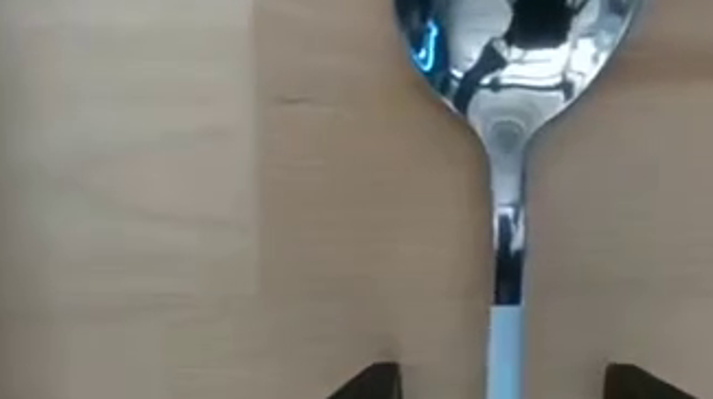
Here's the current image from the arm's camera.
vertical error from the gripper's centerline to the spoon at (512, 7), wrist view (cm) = 5.5 up
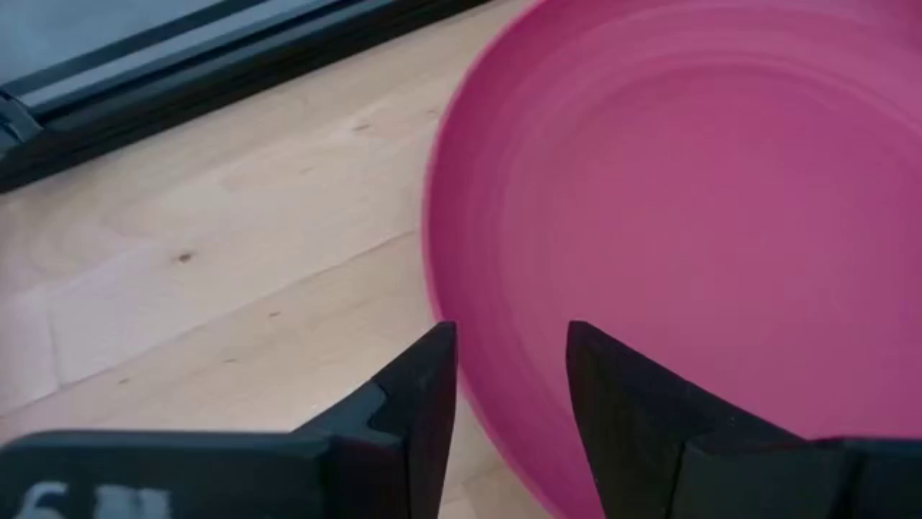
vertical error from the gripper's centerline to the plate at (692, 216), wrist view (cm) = 0.6 up
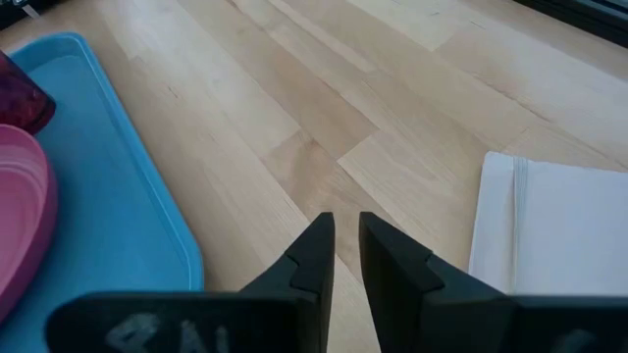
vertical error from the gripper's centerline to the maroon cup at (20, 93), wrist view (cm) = 2.2 up
